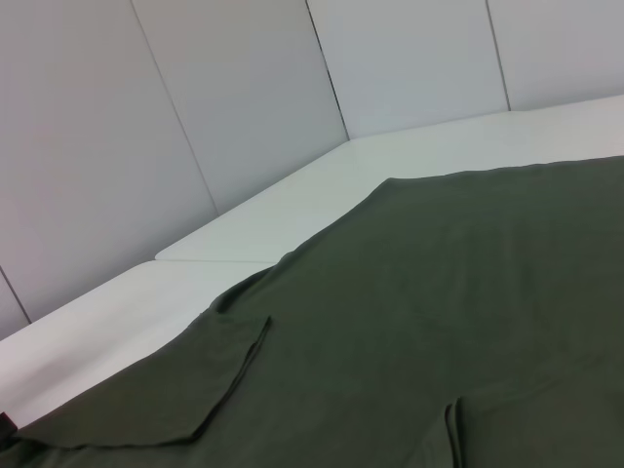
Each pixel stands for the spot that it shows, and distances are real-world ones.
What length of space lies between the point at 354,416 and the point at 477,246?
259mm

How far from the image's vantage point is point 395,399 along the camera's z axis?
41.0 cm

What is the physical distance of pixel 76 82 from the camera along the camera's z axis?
38.49 inches

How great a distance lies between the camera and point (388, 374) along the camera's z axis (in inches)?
17.29

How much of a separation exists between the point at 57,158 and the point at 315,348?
0.651 m

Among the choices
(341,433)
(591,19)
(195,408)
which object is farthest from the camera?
(591,19)

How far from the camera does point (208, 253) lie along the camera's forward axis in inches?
36.30

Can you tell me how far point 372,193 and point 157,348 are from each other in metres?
0.395

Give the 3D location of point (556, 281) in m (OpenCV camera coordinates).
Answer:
(0.194, 0.037, 0.483)

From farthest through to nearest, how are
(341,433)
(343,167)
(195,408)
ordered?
(343,167)
(195,408)
(341,433)

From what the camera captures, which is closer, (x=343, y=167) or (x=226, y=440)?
(x=226, y=440)

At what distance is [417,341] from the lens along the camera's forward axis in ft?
1.532

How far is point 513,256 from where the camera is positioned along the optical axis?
0.549 meters

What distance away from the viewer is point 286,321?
58.4 centimetres

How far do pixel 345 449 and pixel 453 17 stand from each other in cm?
90.7

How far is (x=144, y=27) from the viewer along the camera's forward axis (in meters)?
1.053

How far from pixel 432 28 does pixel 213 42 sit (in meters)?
0.418

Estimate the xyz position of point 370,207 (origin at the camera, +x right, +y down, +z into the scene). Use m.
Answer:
(0.076, -0.041, 0.837)

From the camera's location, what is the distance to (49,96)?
3.117 feet

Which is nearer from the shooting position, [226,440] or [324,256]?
[226,440]

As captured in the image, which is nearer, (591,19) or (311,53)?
(591,19)

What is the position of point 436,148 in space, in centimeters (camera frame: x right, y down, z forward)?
(20.8, -15.3, 103.6)

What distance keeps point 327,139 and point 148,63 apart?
440 millimetres
